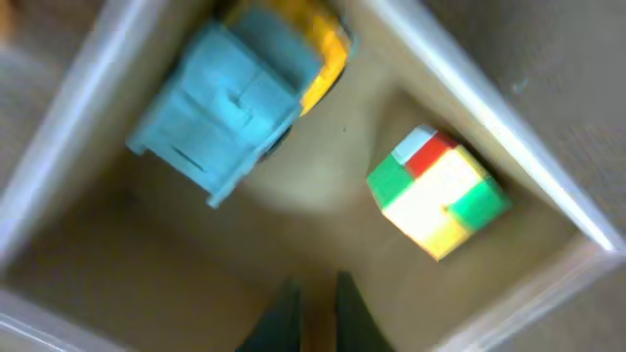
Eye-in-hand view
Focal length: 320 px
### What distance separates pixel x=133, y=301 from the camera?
About 16.6 cm.

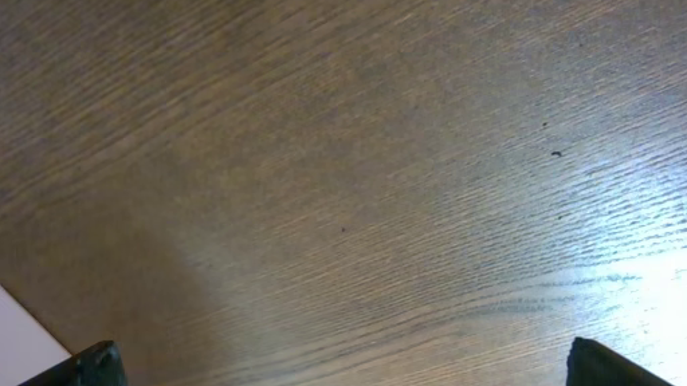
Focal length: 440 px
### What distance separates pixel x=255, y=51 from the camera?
About 20.0 cm.

